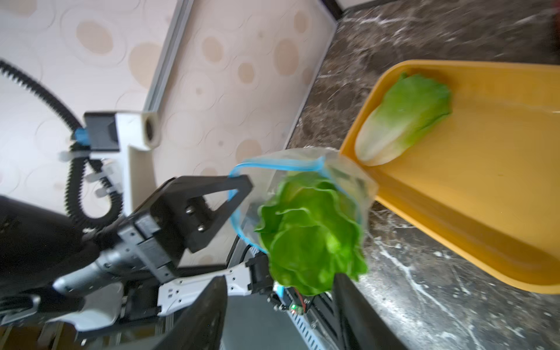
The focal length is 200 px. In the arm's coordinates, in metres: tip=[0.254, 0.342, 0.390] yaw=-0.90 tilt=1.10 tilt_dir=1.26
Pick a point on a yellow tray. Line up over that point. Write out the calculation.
Yellow tray: pixel (473, 184)
Where the gripper would land: (446, 265)
Offset right in the picture ≈ 0.067 m
Offset up in the picture ≈ 0.118 m
Picture right, in the arm's axes = (cos(yaw), sin(yaw)) = (cos(-0.90), sin(-0.90)) = (0.622, -0.783)
Picture up, in the arm's axes = (-sin(yaw), cos(yaw)) = (0.783, 0.622)
Move = offset right · picture right + offset up · picture up = 0.067 · (0.622, -0.783) + 0.118 · (0.783, 0.622) = (0.134, 0.021) m
Target = tip + move = (0.254, 0.342) + (0.134, 0.021) = (0.388, 0.363) m
Distance to move = √(0.134² + 0.021²) = 0.136 m
Already lined up (within 0.02 m)? 0.136 ≥ 0.02, so no
